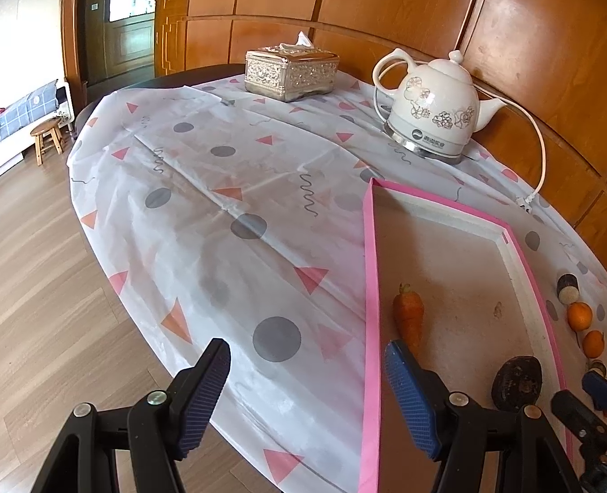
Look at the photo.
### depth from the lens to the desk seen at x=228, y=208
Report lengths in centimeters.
24.1 cm

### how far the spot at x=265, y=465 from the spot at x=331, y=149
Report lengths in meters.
0.337 m

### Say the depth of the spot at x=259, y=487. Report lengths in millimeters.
483 mm

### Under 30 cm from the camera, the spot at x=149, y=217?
Yes

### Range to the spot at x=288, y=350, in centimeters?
16.4 cm

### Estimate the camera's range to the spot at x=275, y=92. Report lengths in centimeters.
46.3 cm

